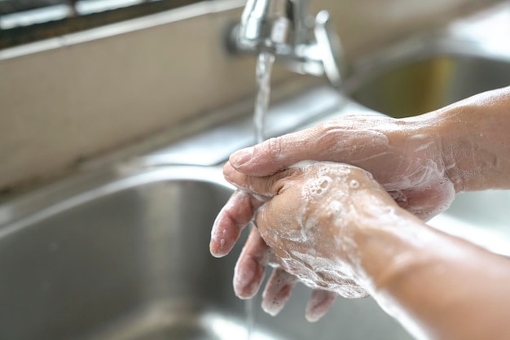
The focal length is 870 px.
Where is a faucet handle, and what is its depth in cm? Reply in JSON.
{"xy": [329, 48], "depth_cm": 78.3}
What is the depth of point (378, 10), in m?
1.018
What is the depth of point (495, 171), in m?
0.593
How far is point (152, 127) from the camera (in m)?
0.774
